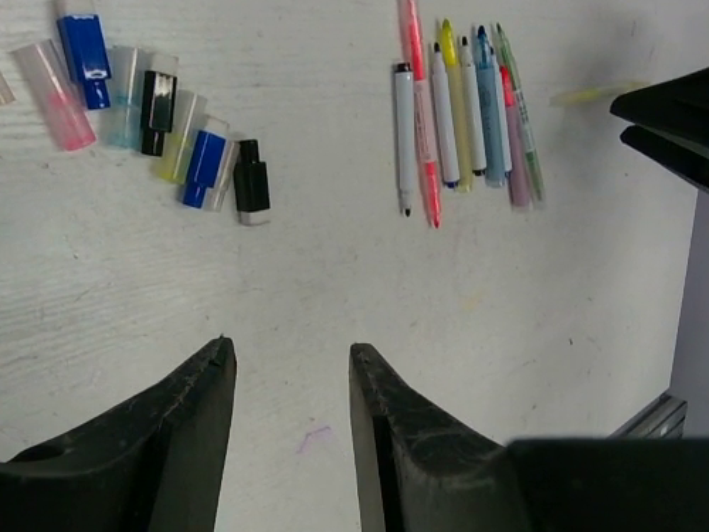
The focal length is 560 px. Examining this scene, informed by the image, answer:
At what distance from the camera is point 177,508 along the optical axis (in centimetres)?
8.6

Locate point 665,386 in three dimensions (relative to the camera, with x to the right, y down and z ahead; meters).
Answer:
(0.406, 0.158, 0.750)

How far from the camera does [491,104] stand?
378 mm

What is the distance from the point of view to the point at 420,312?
0.380m

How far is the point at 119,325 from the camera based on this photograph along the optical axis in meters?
0.240

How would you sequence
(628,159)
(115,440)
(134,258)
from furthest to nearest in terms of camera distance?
(628,159) → (134,258) → (115,440)

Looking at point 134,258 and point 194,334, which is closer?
point 134,258

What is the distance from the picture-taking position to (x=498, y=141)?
38.8 centimetres

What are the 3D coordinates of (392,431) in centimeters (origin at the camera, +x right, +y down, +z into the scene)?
(0.6, 2.5, 8.5)

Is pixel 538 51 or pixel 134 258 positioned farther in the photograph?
pixel 538 51

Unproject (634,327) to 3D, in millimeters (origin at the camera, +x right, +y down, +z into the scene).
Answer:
(310, 68, 638)

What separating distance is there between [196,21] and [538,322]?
1.217 feet

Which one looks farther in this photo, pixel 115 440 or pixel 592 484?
pixel 115 440

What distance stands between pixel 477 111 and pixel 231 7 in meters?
0.177

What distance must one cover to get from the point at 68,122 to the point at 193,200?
0.060m

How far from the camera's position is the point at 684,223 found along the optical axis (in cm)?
67.4

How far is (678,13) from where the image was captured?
0.558 m

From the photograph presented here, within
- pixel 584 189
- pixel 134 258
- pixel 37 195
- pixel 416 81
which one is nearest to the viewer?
pixel 37 195

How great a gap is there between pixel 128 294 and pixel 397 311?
18.0cm

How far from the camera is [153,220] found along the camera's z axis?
243 mm

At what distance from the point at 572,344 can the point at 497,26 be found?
0.306 m

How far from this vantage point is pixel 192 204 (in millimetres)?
245

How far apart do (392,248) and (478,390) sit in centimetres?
16.5
